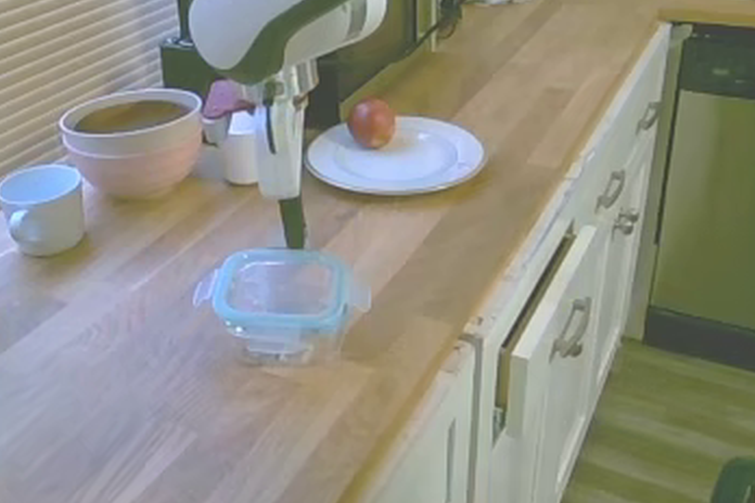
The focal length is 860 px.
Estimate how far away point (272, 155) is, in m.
0.772
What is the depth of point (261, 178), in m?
0.780
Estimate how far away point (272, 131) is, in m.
0.763
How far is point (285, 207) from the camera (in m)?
0.884
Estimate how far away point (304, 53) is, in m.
0.693
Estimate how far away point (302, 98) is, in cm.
83.5
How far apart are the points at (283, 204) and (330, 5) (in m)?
0.322
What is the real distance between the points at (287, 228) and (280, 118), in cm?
16.7
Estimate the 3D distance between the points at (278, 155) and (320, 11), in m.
0.193
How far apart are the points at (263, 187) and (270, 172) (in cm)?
1.6
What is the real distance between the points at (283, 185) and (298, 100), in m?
0.097
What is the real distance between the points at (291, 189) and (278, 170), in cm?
2.3
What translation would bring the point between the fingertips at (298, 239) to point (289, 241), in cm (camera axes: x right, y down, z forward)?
-0.9, 0.2, -0.8
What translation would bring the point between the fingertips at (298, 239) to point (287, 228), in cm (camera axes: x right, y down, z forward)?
-1.2, -1.3, -1.7
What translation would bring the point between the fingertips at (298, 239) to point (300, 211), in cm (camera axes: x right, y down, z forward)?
0.2, -3.1, -3.1
